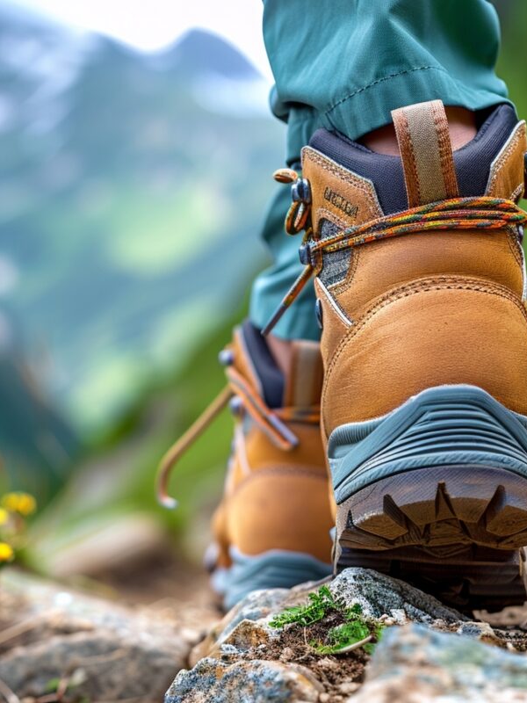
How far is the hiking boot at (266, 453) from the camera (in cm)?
56.5
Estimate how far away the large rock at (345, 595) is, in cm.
44.3
